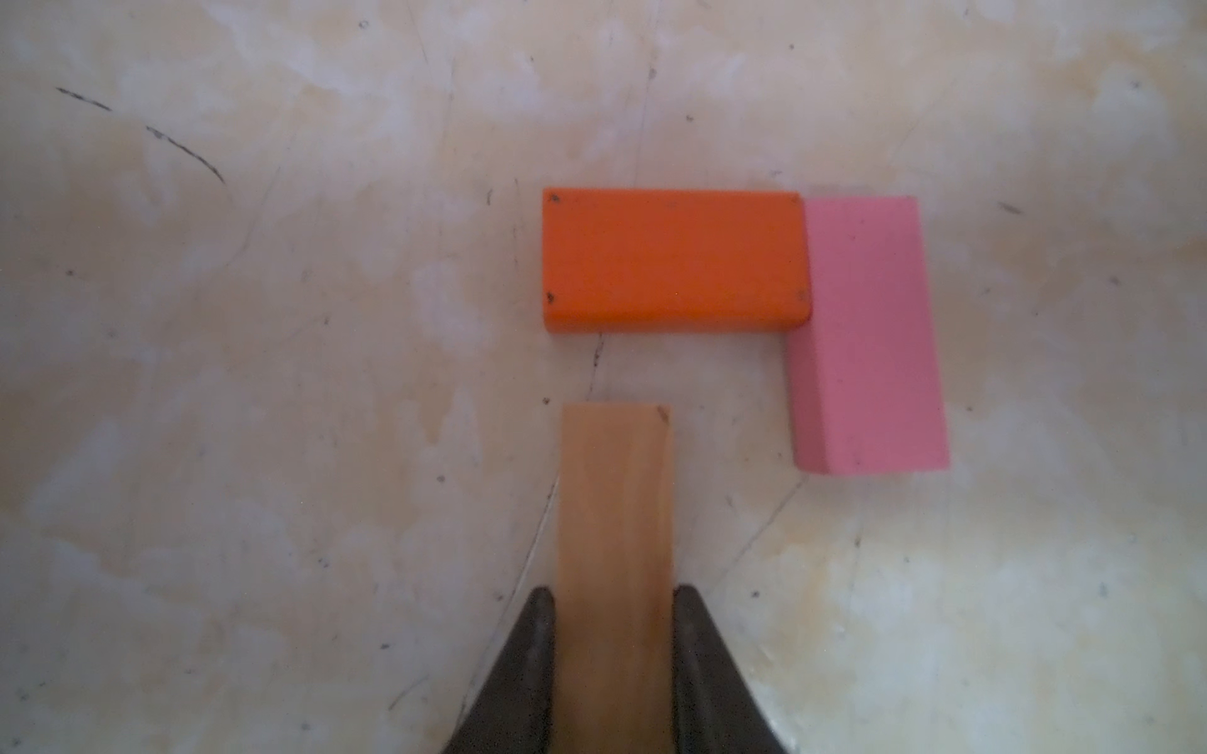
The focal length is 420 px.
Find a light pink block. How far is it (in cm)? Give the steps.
Pixel: (865, 334)
Endpoints: (851, 196), (872, 474)
Apparent span = √((872 − 851)² + (474 − 196)²) = 279 px
Real span ≈ 6.0 cm
Distance = focal length × real span ÷ apparent span = 420 × 6.0 ÷ 279 = 9.0 cm
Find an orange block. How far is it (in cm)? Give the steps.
Pixel: (674, 259)
Endpoints: (542, 259), (808, 259)
Apparent span = 808 − 542 = 266 px
Real span ≈ 6.0 cm
Distance = focal length × real span ÷ apparent span = 420 × 6.0 ÷ 266 = 9.5 cm
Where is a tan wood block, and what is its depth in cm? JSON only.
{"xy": [614, 497], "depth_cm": 9.0}
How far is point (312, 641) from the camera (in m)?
0.095
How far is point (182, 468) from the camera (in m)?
0.098
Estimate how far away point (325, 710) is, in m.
0.094
